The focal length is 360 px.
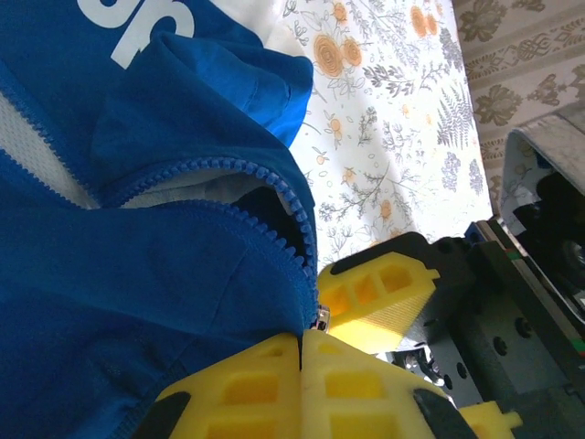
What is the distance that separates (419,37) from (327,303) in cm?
45.0

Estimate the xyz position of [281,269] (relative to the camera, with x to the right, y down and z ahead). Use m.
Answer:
(-0.004, 0.014, 0.103)

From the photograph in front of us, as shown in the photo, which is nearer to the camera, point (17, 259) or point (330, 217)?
point (17, 259)

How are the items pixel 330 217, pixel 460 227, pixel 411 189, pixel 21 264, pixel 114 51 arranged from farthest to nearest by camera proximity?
pixel 460 227
pixel 411 189
pixel 330 217
pixel 114 51
pixel 21 264

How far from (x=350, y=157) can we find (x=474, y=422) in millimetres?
269

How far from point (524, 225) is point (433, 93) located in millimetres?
421

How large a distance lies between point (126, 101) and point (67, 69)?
0.049 metres

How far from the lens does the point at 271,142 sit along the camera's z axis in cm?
13.9

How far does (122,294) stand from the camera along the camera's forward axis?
13.3cm

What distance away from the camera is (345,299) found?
0.439ft

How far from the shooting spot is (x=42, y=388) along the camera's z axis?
14.2cm

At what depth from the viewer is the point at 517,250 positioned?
0.446 ft

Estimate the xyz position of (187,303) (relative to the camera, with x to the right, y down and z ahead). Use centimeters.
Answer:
(-3.7, 2.8, 12.1)

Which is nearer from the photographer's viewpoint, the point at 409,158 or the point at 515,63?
the point at 409,158

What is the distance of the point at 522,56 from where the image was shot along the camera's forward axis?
0.549m

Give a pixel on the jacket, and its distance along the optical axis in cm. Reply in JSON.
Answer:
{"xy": [137, 274], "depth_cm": 13.2}

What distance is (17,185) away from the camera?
15.9 centimetres

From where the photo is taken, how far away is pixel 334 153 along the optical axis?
1.067 ft
